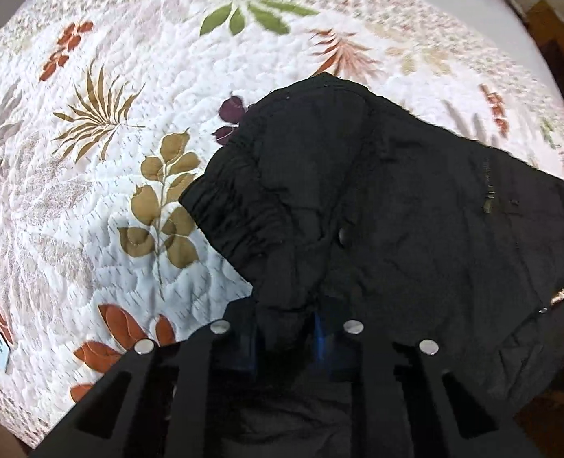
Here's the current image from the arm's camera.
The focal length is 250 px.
**Find the distance between the spot at column 450, row 37 and the camera.**
8.4 in

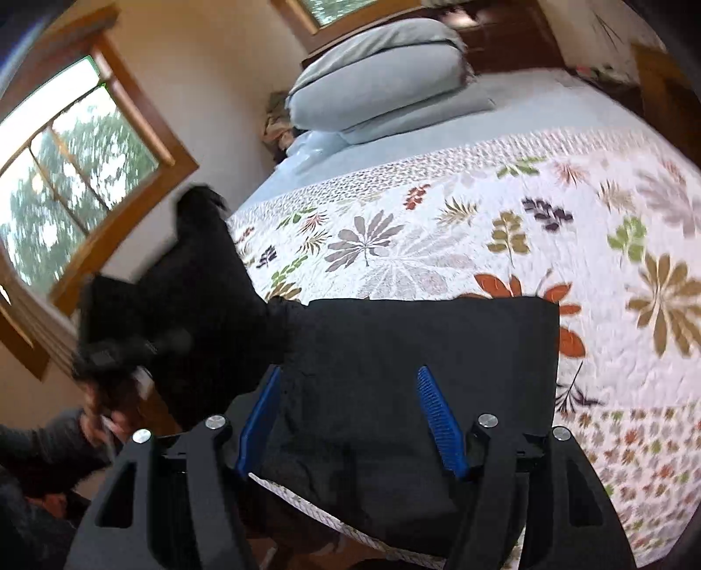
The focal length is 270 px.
**Find the distance between the spot at column 234, row 108 and the camera.**
63.7 in

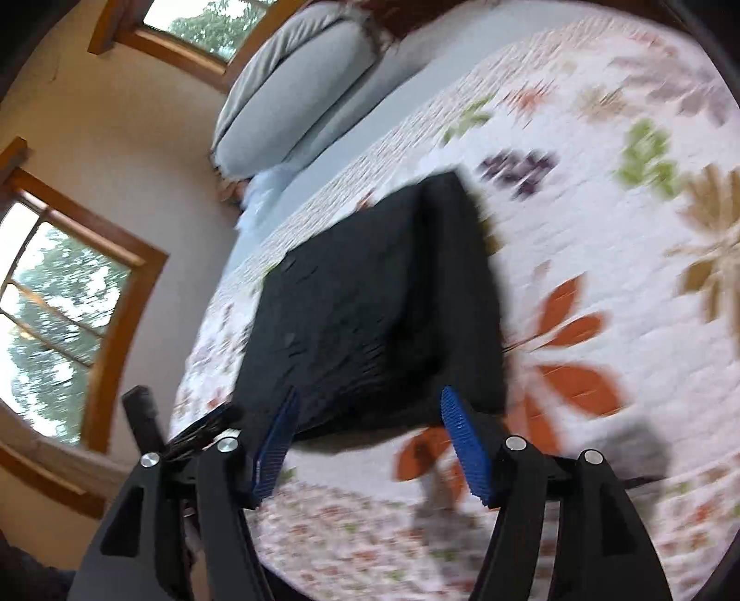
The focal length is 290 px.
**Find the distance between the spot at column 266, row 524 and the camera.**
11.3 in

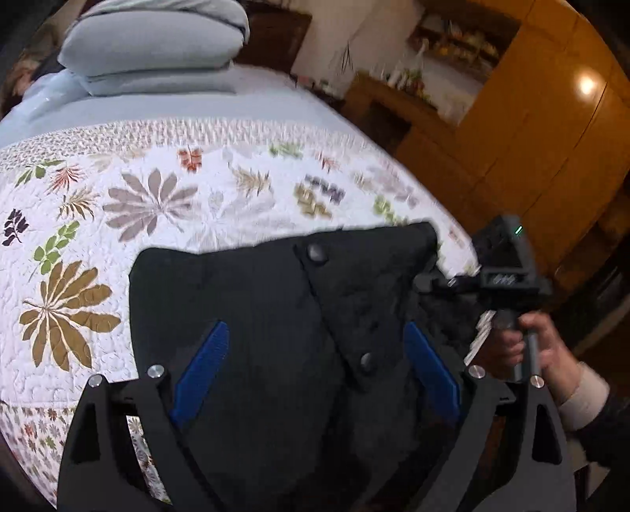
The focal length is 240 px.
**Find the distance between the spot at column 520, row 265 and the camera.**
7.4 in

